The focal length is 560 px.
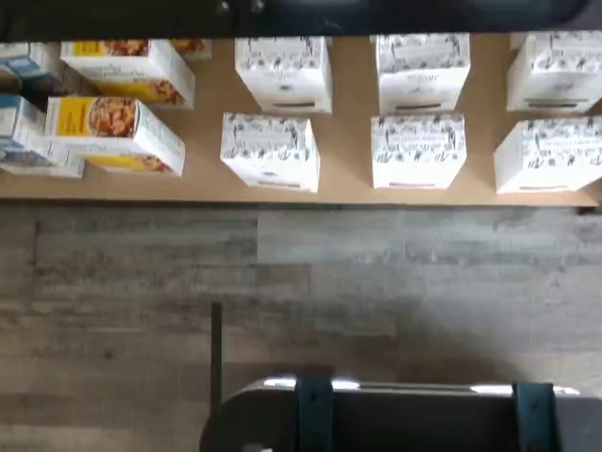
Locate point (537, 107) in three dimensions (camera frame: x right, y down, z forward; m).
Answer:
(0.358, -0.201, 0.895)

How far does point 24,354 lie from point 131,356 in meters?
0.20

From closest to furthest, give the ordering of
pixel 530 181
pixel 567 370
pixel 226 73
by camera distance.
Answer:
1. pixel 530 181
2. pixel 567 370
3. pixel 226 73

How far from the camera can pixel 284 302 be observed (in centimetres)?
100.7

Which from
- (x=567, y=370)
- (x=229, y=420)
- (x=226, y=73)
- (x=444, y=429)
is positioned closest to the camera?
(x=444, y=429)

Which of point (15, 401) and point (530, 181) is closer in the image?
point (530, 181)

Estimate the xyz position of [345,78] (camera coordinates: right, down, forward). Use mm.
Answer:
(63, -270, 974)

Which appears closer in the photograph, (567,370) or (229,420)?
(229,420)

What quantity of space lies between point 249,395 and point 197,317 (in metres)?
0.39

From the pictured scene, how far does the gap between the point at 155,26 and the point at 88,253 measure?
0.79 metres

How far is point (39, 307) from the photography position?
1.06 meters

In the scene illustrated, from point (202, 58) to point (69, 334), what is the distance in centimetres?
55.6

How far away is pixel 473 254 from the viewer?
977mm

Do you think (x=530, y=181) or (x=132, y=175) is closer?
(x=530, y=181)

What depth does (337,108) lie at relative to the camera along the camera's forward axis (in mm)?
968

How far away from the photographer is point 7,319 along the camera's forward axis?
1068 millimetres

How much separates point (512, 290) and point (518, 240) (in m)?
0.09

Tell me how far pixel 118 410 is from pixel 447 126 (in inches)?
29.32

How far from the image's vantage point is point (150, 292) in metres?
1.04

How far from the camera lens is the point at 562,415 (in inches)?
23.75

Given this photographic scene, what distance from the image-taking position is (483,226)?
3.221 feet

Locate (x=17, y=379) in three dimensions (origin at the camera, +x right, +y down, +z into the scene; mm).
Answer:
(-538, 262, 1053)

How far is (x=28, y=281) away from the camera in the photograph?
1.07 meters
